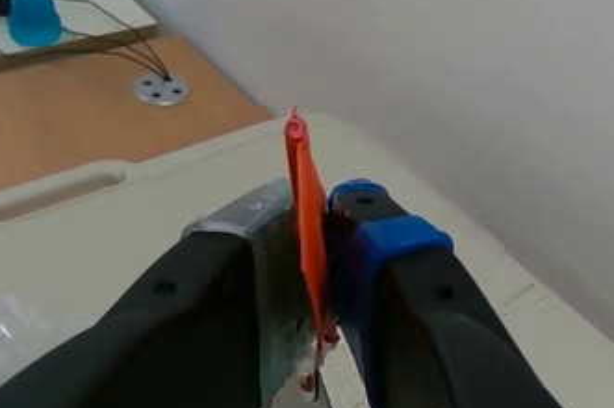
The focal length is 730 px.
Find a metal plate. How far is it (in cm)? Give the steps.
Pixel: (156, 91)
Edge pixels: (134, 89), (188, 89)
Apparent span = 188 - 134 = 54 px
Real span: about 7.3 cm
Depth = focal length * real span / apparent span = 730 * 7.3 / 54 = 98.7 cm
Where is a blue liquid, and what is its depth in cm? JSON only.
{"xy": [34, 23], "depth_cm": 100.7}
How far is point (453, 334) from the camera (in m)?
0.08
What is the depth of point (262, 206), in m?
0.11
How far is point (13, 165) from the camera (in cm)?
84.8
